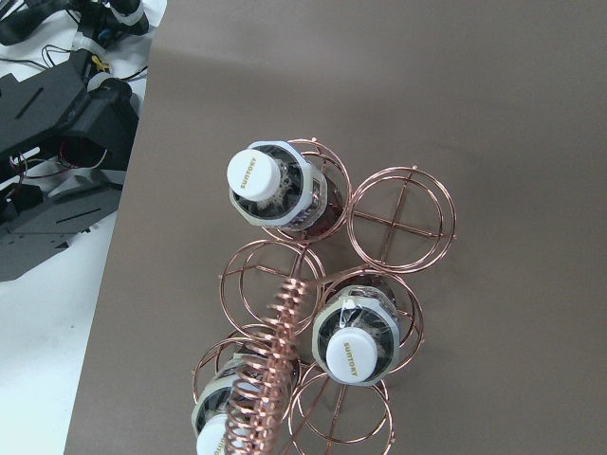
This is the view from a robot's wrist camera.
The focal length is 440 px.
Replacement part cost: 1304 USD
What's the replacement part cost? The replacement part costs 1304 USD.
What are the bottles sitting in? a copper wire rack
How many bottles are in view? There are three bottles.
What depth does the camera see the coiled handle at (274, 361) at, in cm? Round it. 35 cm
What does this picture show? A top-down view of a copper wire rack with round holders, some filled with white-capped bottles, on a grey-brown table with black robot hardware at the left edge.
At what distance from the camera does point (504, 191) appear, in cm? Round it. 46 cm
